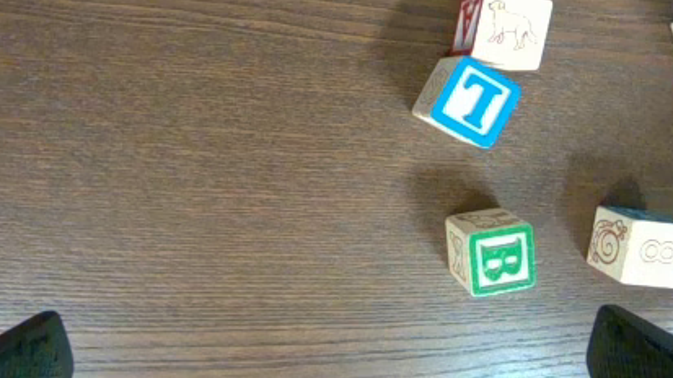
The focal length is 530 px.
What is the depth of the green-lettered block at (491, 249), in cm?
23.9
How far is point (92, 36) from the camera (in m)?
0.232
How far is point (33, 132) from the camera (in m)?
0.235
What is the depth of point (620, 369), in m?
0.085
